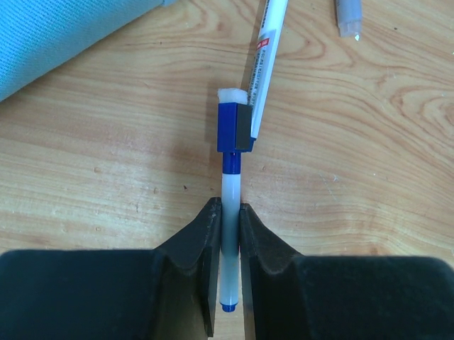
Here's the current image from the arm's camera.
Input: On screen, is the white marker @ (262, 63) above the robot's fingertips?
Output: yes
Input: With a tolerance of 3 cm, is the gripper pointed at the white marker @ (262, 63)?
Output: no
